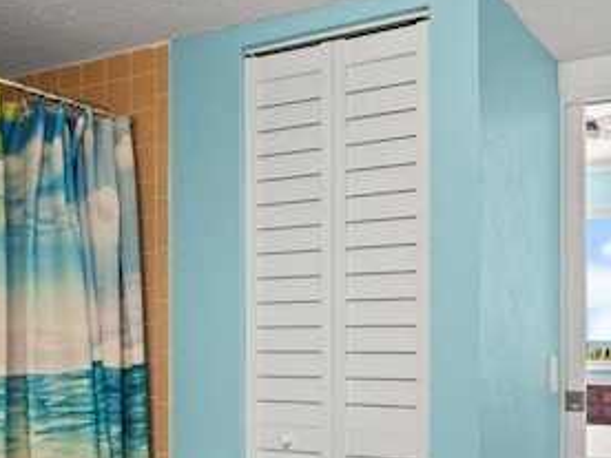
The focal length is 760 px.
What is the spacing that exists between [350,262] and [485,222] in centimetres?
42

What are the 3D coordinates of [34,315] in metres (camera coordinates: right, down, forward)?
(-0.78, 0.27, 2.42)

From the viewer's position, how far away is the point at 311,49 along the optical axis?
2.37m

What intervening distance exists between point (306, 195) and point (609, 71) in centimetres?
113

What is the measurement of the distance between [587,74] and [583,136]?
0.69 feet

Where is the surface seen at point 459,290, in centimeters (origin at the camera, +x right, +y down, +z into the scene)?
(40, 16, 196)

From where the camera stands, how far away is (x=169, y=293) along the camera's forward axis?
8.65 feet

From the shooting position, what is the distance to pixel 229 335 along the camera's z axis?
245 cm

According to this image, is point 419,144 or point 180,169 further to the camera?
point 180,169

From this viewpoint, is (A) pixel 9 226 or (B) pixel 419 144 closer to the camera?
(B) pixel 419 144

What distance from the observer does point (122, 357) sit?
2.61 m

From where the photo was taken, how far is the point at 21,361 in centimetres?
242

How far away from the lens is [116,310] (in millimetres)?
2598

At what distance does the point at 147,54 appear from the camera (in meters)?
2.80

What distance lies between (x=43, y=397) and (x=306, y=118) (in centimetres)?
114

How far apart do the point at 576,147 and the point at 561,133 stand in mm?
72

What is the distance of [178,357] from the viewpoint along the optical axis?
8.45ft

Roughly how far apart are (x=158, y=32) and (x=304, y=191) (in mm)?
762

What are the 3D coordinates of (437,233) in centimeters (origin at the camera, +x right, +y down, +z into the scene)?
(35, 1, 202)

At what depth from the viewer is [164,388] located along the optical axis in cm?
260

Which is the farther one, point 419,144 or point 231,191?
point 231,191
